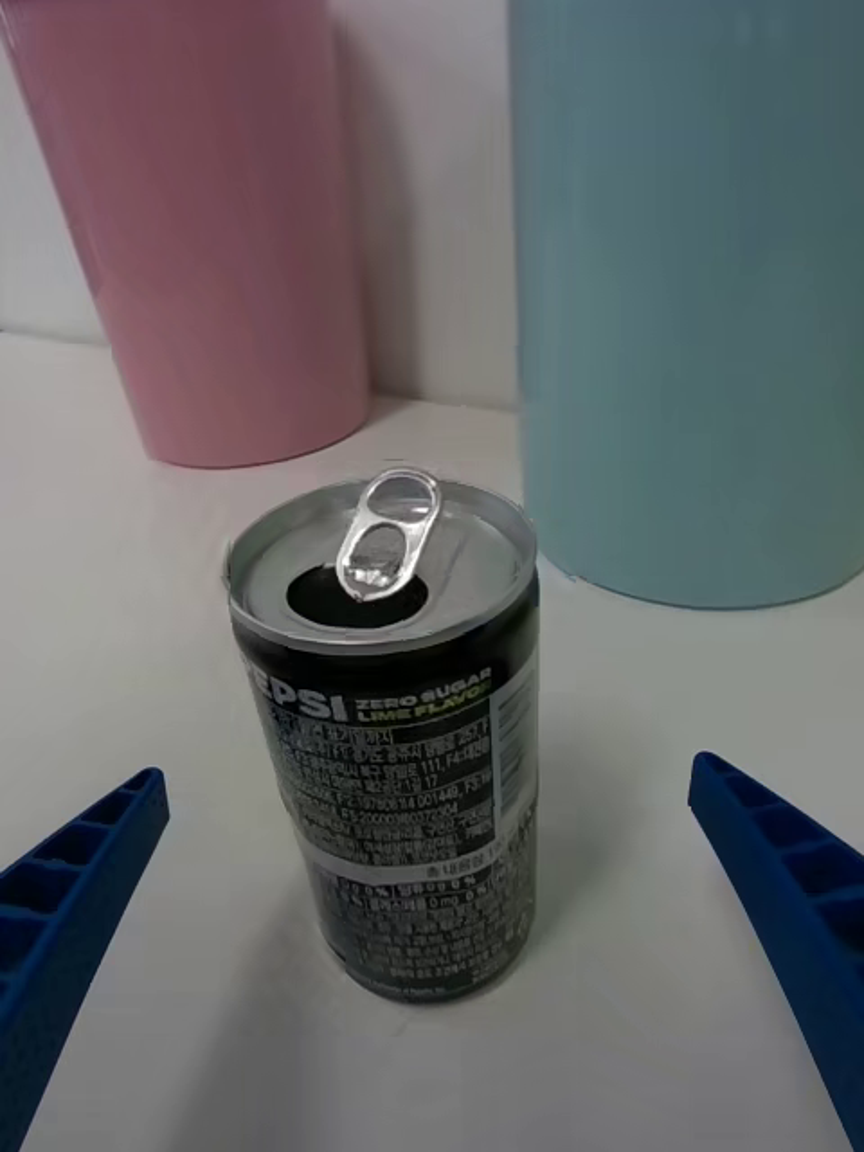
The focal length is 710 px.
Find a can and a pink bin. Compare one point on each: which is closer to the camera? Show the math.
Can: pixel (386, 756), depth ≈ 11.0 cm
Pink bin: pixel (207, 216), depth ≈ 33.7 cm
Depths: 11.0 < 33.7
Closer to the camera: can
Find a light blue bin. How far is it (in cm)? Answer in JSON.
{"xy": [695, 288], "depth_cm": 20.4}
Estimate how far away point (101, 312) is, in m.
0.385
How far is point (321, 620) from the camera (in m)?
0.110
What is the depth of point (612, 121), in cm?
19.3
